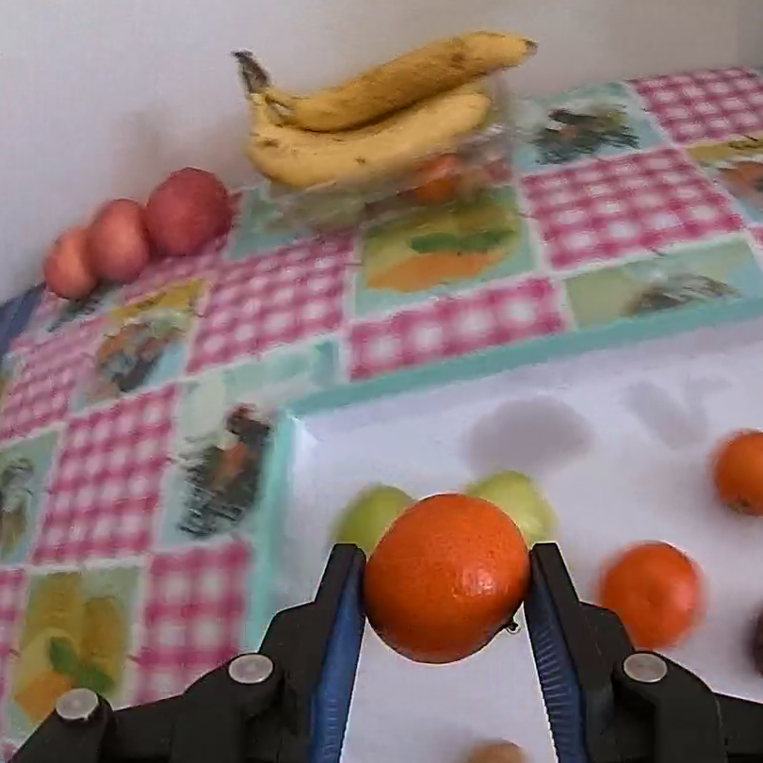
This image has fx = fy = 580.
What gripper opening do I need for the orange at (449, 574) in cm? Round it. Leave out the unit. -> 3
At what distance from the camera does the tray at (617, 416) appear in cm? Round it. Leave out the unit. -> 26
What is the distance between the camera and the orange at (449, 574) in cm? Round it. Leave out the unit. -> 10
What's the distance between the tray at (617, 416) and the orange at (449, 574) in cm? Round it. Leave out the unit. -> 17
